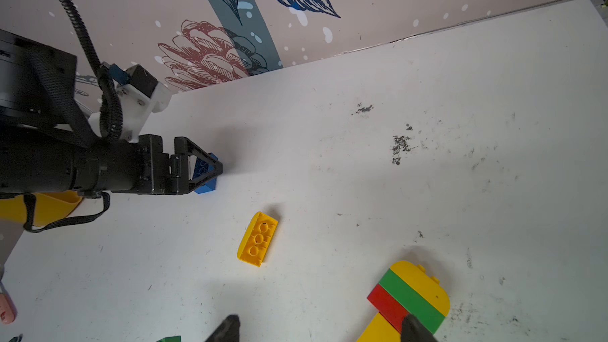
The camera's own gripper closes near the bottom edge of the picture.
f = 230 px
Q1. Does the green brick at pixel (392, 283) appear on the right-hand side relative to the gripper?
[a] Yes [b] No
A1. a

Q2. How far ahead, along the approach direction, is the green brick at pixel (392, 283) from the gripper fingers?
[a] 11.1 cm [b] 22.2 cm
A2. a

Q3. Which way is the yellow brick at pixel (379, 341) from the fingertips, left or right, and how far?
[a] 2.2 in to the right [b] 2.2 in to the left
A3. a

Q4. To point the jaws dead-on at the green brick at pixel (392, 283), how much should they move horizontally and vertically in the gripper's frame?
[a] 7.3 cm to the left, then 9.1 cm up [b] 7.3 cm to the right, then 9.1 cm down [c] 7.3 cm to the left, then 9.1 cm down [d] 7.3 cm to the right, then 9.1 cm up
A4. b

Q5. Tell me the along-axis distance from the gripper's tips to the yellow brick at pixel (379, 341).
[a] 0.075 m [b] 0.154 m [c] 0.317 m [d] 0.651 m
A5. a

